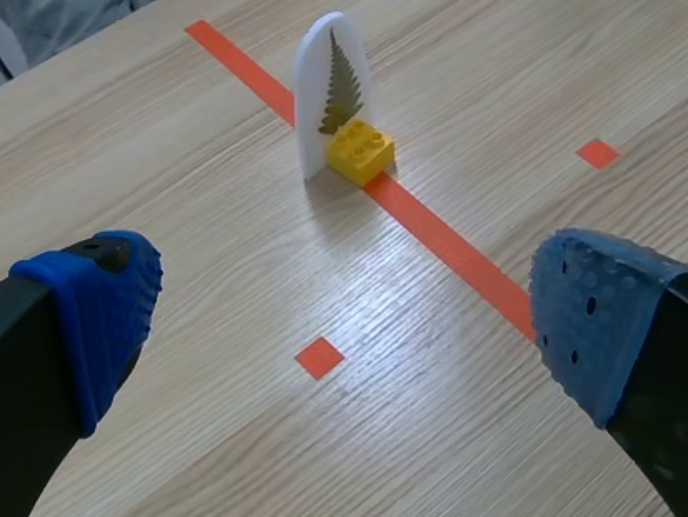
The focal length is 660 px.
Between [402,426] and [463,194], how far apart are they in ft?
0.50

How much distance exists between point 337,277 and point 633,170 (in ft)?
0.62

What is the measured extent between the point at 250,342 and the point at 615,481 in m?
0.20

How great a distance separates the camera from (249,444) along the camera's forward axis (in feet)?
1.12

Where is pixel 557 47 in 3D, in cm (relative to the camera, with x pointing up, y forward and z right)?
(15.1, 47.3, 15.1)

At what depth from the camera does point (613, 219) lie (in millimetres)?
389

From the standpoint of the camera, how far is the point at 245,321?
15.07 inches

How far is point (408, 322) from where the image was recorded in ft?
1.21

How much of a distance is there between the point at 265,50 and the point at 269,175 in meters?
0.13

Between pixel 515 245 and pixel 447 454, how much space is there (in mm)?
129

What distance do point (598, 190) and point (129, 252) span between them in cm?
34.8

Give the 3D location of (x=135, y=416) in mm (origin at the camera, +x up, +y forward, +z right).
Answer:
(-87, 357, -115)

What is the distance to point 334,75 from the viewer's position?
38.0 centimetres

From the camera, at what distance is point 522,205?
1.321 ft

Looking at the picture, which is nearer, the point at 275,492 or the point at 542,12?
the point at 275,492

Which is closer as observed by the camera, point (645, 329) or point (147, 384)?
point (645, 329)

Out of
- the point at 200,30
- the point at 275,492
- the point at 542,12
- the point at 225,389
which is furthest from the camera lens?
the point at 200,30

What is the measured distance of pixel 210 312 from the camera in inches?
15.30

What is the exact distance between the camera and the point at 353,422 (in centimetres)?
34.2

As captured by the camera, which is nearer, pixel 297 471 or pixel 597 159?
pixel 297 471

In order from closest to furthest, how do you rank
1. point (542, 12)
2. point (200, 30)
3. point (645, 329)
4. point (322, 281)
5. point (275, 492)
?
point (645, 329) → point (275, 492) → point (322, 281) → point (542, 12) → point (200, 30)

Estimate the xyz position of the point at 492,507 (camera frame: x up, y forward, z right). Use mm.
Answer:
(-115, 312, 68)

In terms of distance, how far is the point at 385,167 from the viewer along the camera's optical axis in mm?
432
